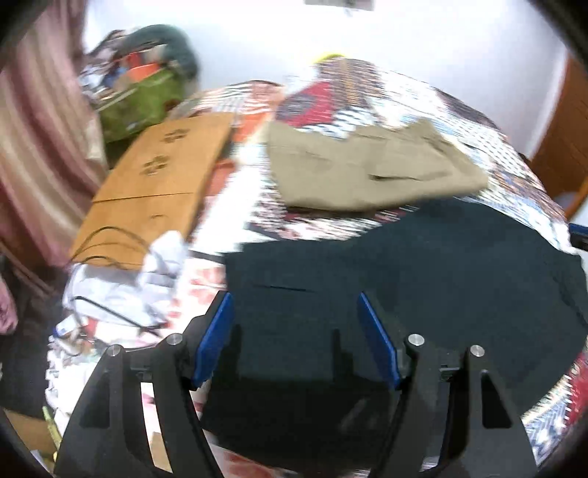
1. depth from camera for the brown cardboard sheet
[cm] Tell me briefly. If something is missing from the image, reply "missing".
It's roughly 42.9 cm from the lens.
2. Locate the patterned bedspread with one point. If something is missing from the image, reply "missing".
x=386, y=95
